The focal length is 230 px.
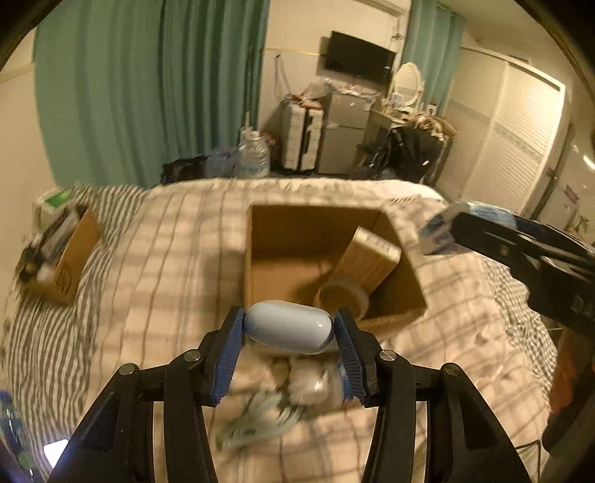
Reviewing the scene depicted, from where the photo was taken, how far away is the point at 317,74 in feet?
5.422

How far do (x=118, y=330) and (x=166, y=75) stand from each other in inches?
86.08

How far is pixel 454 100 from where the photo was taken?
1.751 m

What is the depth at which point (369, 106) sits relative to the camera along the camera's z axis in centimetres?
163.8

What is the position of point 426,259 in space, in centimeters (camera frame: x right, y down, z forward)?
(27.0, 0.9, 39.4)

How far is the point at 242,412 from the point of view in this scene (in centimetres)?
22.3

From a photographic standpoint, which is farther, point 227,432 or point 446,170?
point 446,170

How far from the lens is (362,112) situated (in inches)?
65.84

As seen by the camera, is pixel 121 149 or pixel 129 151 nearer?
pixel 121 149

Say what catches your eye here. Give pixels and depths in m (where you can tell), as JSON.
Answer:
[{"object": "smaller brown box", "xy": [70, 263]}, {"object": "open cardboard box", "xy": [260, 256], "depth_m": 0.391}, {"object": "pale blue rounded case", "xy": [289, 327], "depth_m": 0.108}, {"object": "plaid blanket", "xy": [156, 268], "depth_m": 0.313}, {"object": "tan carton", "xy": [367, 260], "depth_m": 0.309}]

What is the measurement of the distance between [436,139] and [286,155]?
4.023 ft

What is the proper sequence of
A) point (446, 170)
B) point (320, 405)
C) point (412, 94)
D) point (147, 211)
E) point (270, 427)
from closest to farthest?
point (270, 427)
point (320, 405)
point (147, 211)
point (412, 94)
point (446, 170)

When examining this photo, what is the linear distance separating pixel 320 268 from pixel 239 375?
9.07 inches

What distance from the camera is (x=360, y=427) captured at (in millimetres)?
219

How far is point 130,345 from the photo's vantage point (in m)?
0.219

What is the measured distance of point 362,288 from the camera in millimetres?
348

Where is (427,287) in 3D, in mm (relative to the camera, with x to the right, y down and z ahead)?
(255, 61, 367)

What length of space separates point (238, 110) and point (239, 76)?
0.356 metres
